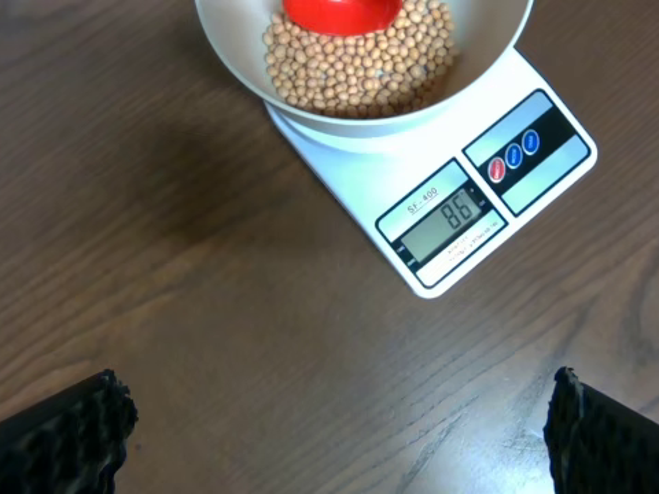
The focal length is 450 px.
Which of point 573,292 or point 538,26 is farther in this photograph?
point 538,26

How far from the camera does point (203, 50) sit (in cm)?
32.9

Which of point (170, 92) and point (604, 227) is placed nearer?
point (604, 227)

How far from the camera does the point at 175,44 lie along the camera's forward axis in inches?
13.04

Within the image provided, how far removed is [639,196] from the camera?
11.69 inches

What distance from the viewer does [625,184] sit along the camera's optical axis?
299 mm

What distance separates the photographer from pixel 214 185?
31.4 cm

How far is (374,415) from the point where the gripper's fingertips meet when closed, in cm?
20.9

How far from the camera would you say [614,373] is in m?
0.283

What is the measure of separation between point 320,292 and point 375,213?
65 millimetres

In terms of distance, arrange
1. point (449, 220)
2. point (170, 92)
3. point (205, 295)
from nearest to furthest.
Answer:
point (449, 220), point (205, 295), point (170, 92)

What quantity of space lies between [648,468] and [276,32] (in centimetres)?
28.1

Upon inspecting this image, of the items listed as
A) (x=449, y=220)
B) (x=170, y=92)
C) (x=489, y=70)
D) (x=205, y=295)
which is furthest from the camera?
(x=170, y=92)

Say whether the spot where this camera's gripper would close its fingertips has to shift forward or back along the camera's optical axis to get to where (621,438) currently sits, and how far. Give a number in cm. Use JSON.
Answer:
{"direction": "back", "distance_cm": 2.1}

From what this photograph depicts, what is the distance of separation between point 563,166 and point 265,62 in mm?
201

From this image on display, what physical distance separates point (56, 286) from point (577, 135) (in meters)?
0.365

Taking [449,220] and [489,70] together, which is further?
[449,220]

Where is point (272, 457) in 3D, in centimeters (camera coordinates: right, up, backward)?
(-3.7, -13.6, -28.8)

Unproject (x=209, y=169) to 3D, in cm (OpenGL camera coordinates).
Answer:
(-8.4, 5.5, -31.6)

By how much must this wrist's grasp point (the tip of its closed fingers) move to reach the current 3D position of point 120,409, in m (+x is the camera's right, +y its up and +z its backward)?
(-0.048, -0.002, -0.003)

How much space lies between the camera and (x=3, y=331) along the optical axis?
0.309m

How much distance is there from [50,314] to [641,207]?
411 mm

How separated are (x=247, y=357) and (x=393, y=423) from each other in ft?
0.342

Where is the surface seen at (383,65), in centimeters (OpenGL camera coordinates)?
(3.3, 11.1, -27.1)

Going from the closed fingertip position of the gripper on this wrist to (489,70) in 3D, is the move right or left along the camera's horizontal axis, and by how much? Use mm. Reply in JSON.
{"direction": "right", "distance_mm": 74}

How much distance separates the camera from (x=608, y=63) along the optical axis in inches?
12.24

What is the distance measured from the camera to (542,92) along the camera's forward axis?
28.6 cm
